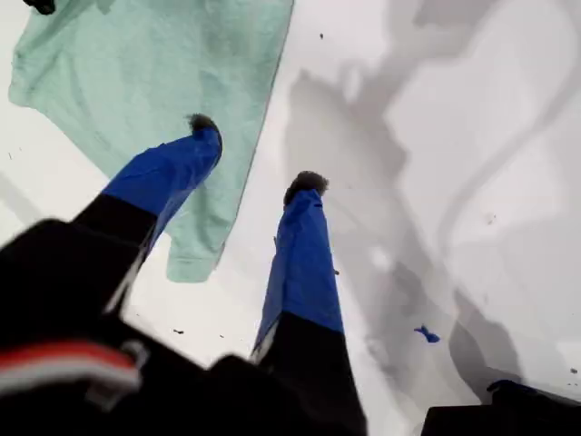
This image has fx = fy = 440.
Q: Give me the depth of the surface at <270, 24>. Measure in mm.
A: 244 mm
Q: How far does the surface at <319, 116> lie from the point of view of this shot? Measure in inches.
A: 9.8 in
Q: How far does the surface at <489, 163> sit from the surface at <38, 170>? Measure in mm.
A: 349 mm
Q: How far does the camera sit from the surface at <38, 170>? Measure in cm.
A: 38.0 cm
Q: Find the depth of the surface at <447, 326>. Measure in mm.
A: 256 mm
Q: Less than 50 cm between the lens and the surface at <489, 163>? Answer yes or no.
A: yes
